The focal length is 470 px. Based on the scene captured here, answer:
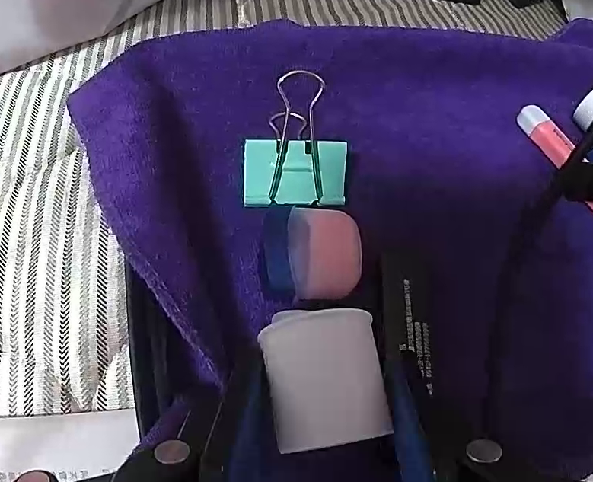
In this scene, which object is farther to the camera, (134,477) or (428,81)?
(428,81)

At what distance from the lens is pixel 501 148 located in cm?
22.5

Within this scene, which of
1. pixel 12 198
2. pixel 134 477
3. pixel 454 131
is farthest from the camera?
pixel 454 131

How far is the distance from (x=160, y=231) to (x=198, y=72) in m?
0.087

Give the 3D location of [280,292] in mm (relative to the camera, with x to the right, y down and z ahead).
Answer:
(-6, 18, 161)

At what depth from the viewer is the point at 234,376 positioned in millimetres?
105

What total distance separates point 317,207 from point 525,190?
4.25 inches

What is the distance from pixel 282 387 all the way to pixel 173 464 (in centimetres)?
3.6

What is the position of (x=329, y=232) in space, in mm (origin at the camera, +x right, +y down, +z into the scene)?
(12, -3, 168)

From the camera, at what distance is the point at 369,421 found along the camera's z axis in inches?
3.92

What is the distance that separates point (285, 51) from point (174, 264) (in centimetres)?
11.7

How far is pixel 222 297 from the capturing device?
16.7cm

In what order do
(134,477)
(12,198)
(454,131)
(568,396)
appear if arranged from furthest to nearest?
(454,131), (12,198), (568,396), (134,477)

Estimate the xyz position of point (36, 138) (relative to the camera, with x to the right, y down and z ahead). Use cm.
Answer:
(-13.2, -5.1, 20.6)

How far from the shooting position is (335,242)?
16.7cm

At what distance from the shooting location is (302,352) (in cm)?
10.5

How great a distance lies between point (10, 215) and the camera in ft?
0.604

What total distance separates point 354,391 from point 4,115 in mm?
228

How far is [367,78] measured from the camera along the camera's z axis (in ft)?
0.726

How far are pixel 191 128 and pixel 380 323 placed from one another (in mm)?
115

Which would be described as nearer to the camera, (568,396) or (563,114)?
(568,396)

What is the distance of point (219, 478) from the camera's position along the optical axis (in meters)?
0.073
